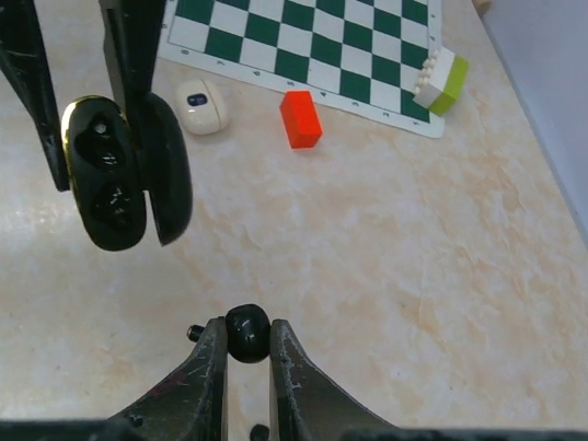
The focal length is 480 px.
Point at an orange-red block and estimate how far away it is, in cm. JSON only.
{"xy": [299, 114], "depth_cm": 45.6}
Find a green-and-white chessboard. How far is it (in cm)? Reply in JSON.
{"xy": [342, 48], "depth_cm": 53.3}
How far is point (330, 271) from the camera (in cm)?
43.9
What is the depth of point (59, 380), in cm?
34.7
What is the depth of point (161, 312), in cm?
38.4
